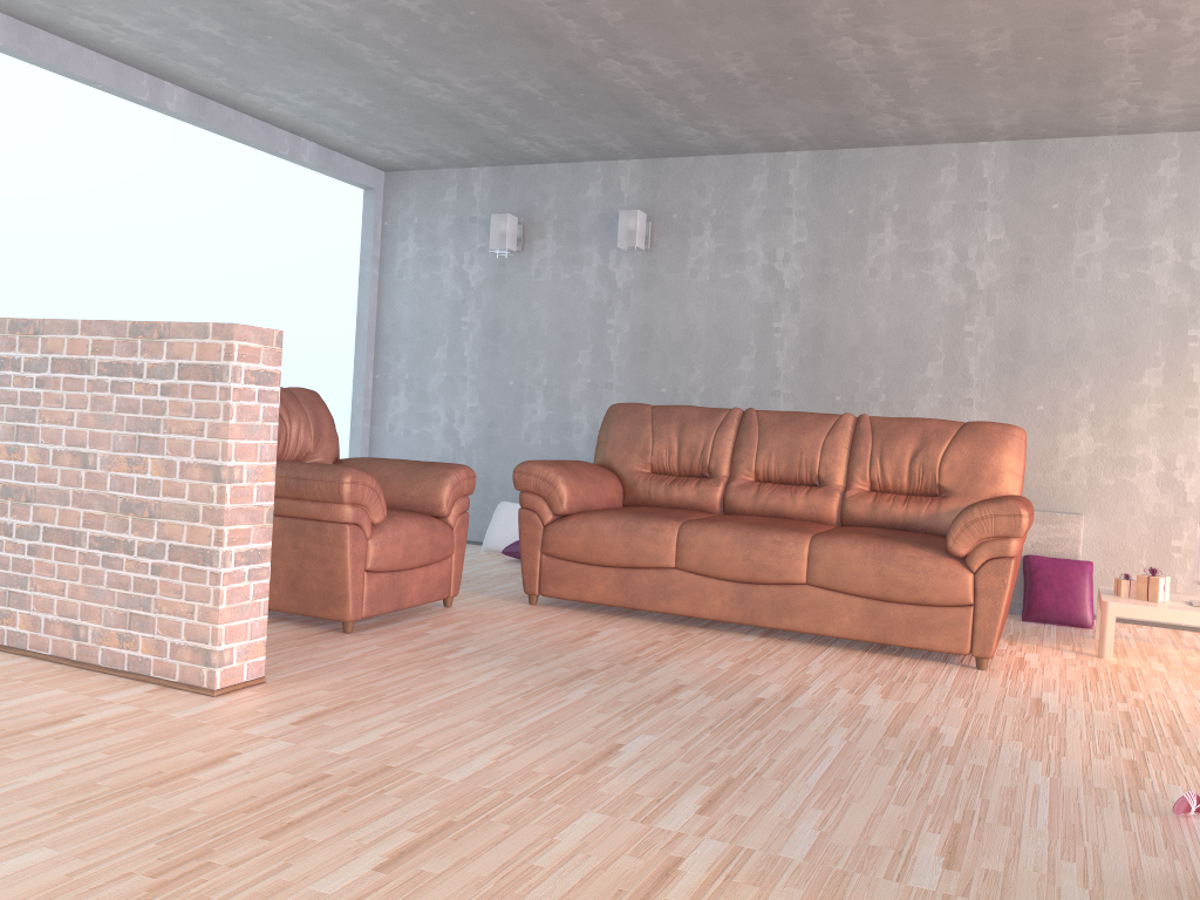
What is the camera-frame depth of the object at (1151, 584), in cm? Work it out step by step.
Edge pixels: (1133, 585), (1170, 585)
True size parallel to the image plane ≈ 15.4 cm
Size in pixels = 1170 - 1133 = 37 px
Focal length ≈ 1040 px
Depth = focal length · true size / size in pixels = 1040 · 15.4 / 37 = 432.9 cm
